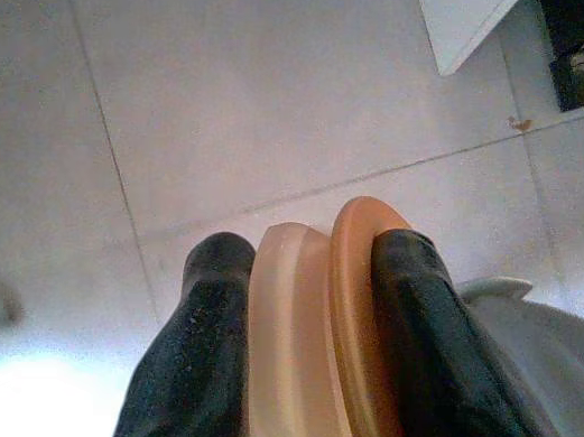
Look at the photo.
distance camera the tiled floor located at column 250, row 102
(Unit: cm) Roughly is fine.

67 cm

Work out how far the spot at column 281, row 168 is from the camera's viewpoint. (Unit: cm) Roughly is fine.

67 cm

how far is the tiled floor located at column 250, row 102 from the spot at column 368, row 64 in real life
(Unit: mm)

174 mm

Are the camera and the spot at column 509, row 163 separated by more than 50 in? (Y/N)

N

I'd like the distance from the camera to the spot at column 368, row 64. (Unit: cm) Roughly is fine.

64 cm

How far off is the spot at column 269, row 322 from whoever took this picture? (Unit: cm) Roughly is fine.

9 cm

